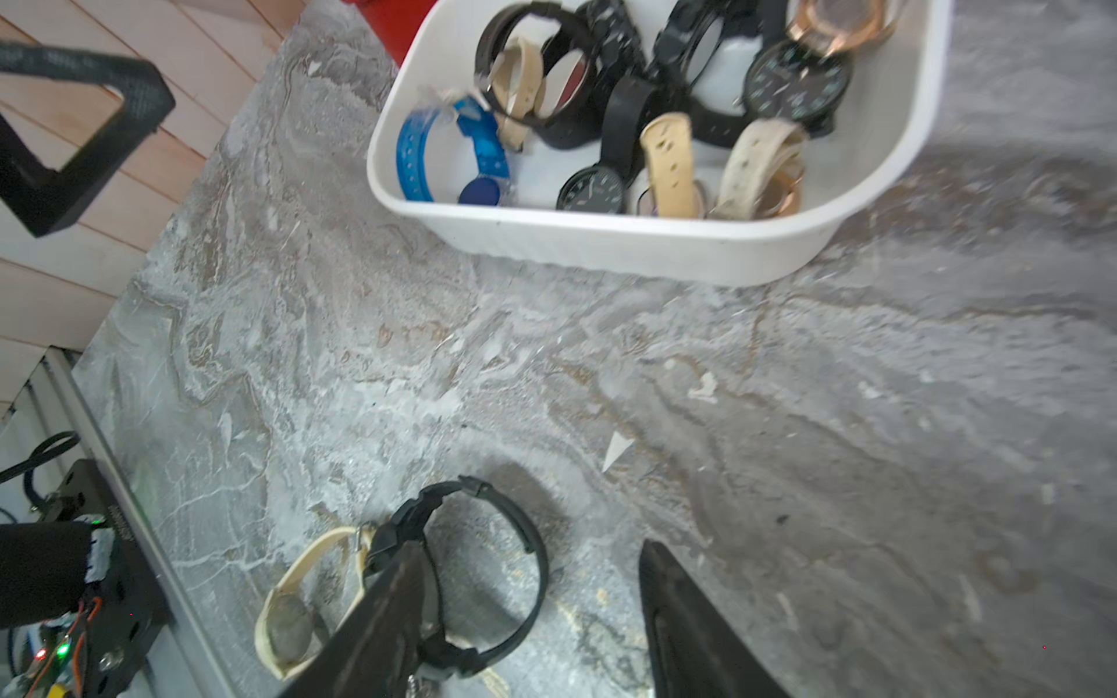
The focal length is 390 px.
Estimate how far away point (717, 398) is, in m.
0.180
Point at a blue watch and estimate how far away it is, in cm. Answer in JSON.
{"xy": [483, 192], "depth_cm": 23.8}
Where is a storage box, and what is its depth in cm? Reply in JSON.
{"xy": [630, 238], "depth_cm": 15.4}
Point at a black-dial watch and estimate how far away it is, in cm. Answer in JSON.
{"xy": [797, 83], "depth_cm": 16.6}
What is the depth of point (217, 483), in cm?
29.0
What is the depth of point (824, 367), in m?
0.167
